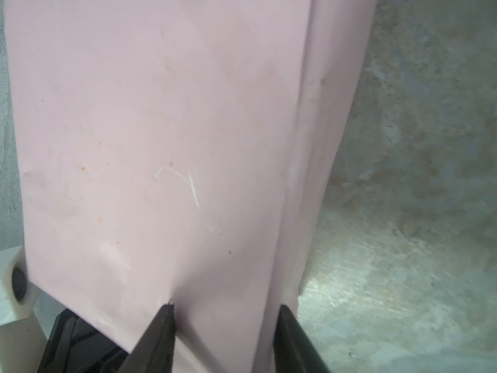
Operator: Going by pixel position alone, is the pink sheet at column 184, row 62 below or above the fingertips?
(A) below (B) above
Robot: B
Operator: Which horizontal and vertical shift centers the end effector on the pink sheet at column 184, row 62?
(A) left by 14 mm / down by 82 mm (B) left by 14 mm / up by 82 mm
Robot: B
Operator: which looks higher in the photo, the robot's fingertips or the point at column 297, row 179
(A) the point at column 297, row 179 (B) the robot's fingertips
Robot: A
